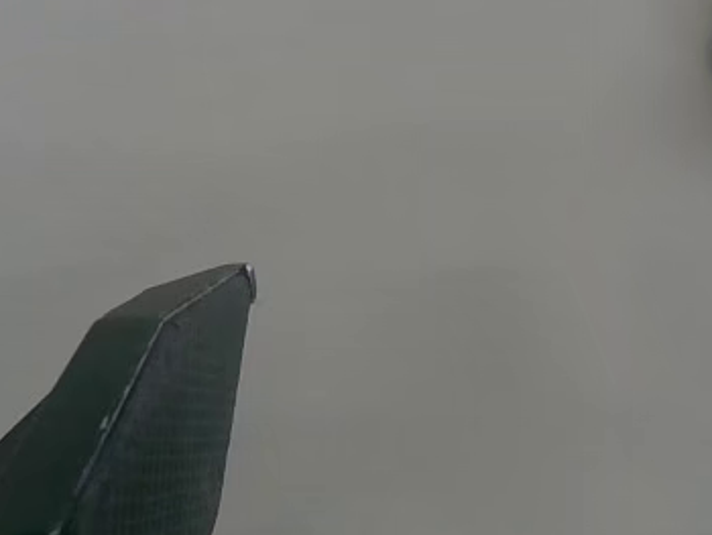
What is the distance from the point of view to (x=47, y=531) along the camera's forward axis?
57 millimetres

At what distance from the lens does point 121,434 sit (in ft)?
0.21

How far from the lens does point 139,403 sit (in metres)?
0.07

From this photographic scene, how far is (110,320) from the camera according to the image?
3.00 inches

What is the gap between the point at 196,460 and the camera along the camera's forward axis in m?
0.08

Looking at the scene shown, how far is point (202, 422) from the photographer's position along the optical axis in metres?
0.08

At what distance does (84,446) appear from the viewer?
0.06 m
